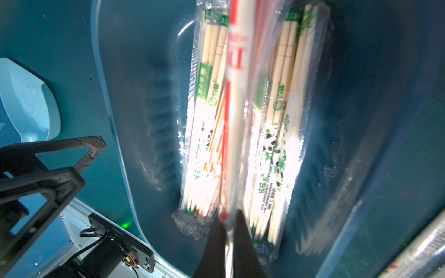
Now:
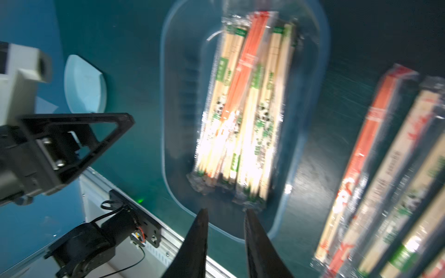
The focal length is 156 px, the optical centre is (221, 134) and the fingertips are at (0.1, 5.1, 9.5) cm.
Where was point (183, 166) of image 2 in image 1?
[168, 203]
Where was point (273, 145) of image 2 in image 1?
[286, 184]
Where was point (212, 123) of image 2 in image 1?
[197, 154]
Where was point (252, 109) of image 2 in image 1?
[253, 136]
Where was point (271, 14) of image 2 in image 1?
out of view
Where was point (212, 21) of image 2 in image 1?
[182, 4]
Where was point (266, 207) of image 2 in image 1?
[279, 255]
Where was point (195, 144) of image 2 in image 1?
[179, 177]
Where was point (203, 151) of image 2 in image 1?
[189, 187]
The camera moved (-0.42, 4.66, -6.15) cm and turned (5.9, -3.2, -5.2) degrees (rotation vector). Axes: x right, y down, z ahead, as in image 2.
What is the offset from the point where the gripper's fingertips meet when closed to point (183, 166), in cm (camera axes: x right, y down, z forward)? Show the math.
In image 1: (168, 203)
Lens distortion: small
Without the rotation = (168, 203) rotated by (-5.9, 3.2, 5.2) degrees = (168, 217)
Disparity in y = 217 - 166 = 51 px
Pixels from centre = 217 - 134 = 83 px
Depth = (focal length × move down - pixels from centre × move ahead) / disparity = (156 × 4.66 - 83 × (-6.15)) / 51 = (726.96 - (-510.45)) / 51 = 1237.41 / 51 = 24.3 cm
Right of the camera ≈ -6.0 cm
Down from the camera ≈ 4.7 cm
Offset = (right, down, depth) - fingertips = (-6.0, 4.7, 24.3) - (0.1, 5.1, 9.5) = (-6.1, -0.4, 14.8) cm
Between the fingers? no
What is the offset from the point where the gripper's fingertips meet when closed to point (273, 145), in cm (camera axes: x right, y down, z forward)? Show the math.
In image 1: (286, 184)
Lens distortion: small
Without the rotation = (286, 184) rotated by (-5.9, 3.2, 5.2) degrees = (294, 211)
Disparity in y = 211 - 145 = 66 px
Pixels from centre = 211 - 134 = 77 px
Depth = (focal length × move down - pixels from centre × move ahead) / disparity = (156 × 4.66 - 77 × (-6.15)) / 66 = (726.96 - (-473.55)) / 66 = 1200.51 / 66 = 18.2 cm
Right of the camera = (x - centre x) × depth / focal length = (273 - 221) × 18.2 / 156 = 6.1 cm
Down from the camera = (y - centre y) × depth / focal length = (145 - 134) × 18.2 / 156 = 1.3 cm
Offset = (right, down, depth) - fingertips = (6.1, 1.3, 18.2) - (0.1, 5.1, 9.5) = (6.0, -3.8, 8.7) cm
Between the fingers? no
